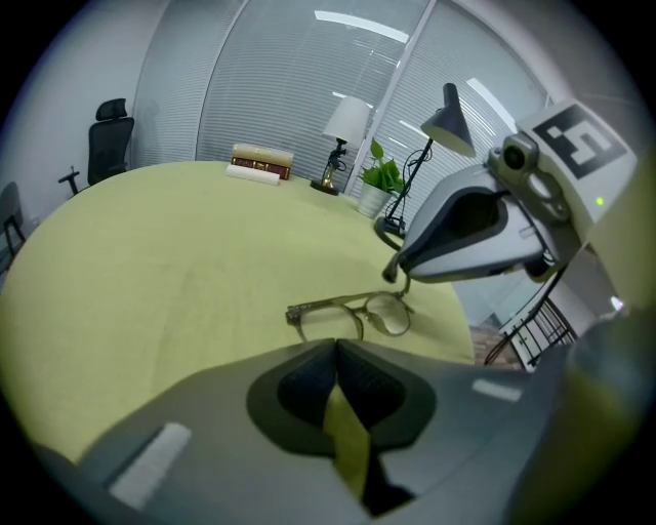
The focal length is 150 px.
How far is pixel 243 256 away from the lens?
0.522ft

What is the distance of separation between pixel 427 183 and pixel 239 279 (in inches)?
39.35

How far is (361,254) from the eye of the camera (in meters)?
0.26

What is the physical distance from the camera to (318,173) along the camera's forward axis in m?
0.79

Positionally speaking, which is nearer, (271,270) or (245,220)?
(271,270)

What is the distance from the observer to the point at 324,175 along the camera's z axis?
590 mm

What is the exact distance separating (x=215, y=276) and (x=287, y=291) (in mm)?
71

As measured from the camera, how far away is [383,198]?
1.465 ft

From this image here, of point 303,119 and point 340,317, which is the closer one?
point 340,317

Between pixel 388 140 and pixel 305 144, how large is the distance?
44.1 cm

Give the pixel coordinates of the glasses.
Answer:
[381, 313]

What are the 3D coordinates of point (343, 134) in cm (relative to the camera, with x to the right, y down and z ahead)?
(4.8, -44.1, 45.1)

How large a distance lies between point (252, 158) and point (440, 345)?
0.69m

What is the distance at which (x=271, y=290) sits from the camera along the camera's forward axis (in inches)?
5.47

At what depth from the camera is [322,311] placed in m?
0.14

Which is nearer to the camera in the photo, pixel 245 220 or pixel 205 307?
pixel 205 307

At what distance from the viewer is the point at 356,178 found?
31.07 inches

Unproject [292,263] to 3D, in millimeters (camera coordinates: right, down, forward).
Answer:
(-45, 3, 181)
